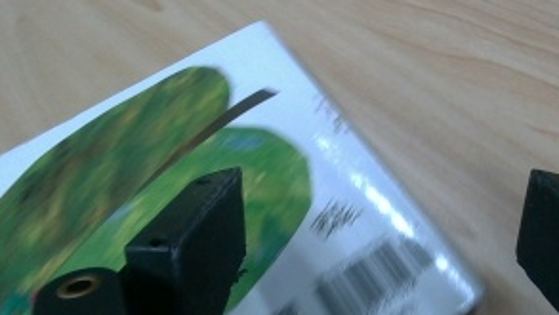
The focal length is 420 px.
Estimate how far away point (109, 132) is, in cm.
15.5
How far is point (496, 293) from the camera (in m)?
0.118
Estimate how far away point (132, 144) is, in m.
0.152
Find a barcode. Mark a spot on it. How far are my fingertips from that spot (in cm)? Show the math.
Where the fingertips would meet: at (373, 201), depth ≈ 11.2 cm
Barcode: at (351, 293), depth ≈ 12.2 cm
Ahead = object depth - fingertip depth = 12.2 - 11.2 = 1.0 cm
Right of the fingertips ≈ -0.6 cm
Down from the fingertips ≈ 2.8 cm
Distance = √(ahead² + right² + down²) = √(1.0² + (-0.6)² + 2.8²) = 3.0 cm
